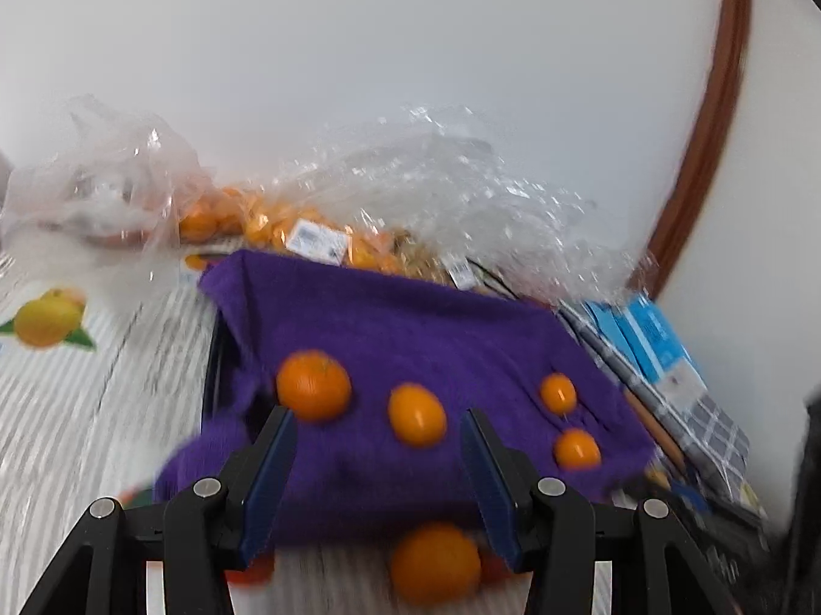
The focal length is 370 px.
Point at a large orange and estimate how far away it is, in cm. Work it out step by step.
Pixel: (416, 414)
Endpoints: (417, 384), (417, 446)
Size in pixels = 446 - 384 = 62 px
Physical size ~ 3.7 cm
Distance = focal length * physical size / size in pixels = 370 * 3.7 / 62 = 22.1 cm
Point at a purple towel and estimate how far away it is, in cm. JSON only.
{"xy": [481, 352], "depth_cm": 33.3}
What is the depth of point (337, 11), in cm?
31.7
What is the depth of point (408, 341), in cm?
31.1
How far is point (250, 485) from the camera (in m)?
0.076
